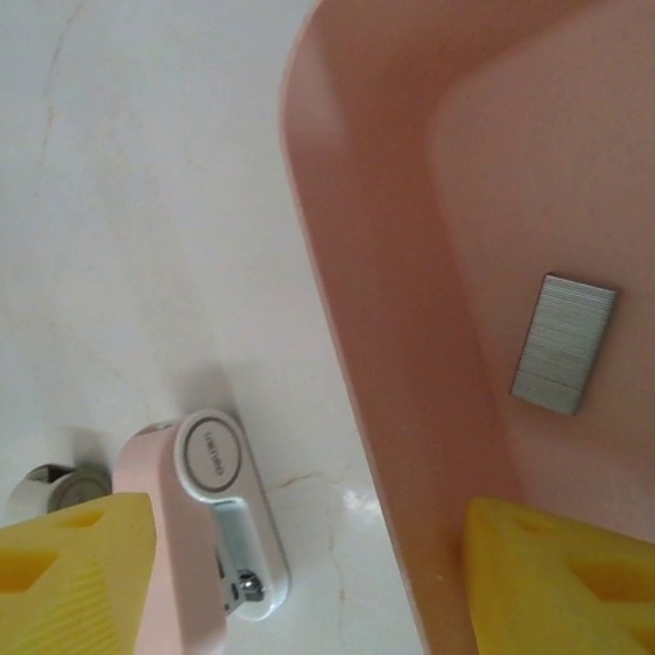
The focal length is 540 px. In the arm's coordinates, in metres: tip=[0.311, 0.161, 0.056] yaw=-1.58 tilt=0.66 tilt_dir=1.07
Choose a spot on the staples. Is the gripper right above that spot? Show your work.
Staples: at (564, 341)
Where the gripper would land: (410, 441)
Error right in the image: about 0.032 m
Error up in the image: about 0.029 m
Image right, in the arm's axes = (cos(yaw), sin(yaw)) = (cos(-1.58), sin(-1.58)) = (-0.009, -1.000)
Image up, in the arm's axes = (-sin(yaw), cos(yaw)) = (1.000, -0.009)
Move = error right * image right + error up * image up = 0.032 * (-0.009, -1.000) + 0.029 * (1.000, -0.009) = (0.029, -0.032) m
New position = tip + move = (0.311, 0.161) + (0.029, -0.032) = (0.340, 0.129) m
Length of the move = sqrt(0.029^2 + (-0.032)^2) = 0.043 m
Lined up (within 0.02 m)? 0.043 >= 0.02, so no
